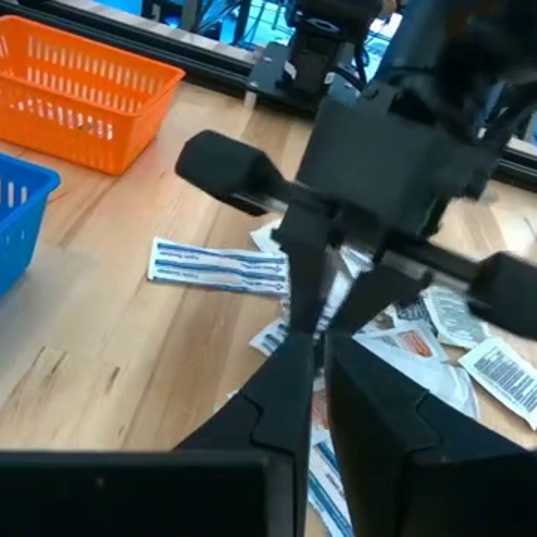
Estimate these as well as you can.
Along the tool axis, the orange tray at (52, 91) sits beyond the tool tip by 24.8 centimetres.
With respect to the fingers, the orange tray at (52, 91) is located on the left.
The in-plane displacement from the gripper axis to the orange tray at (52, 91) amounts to 16.1 centimetres left and 6.0 centimetres up.
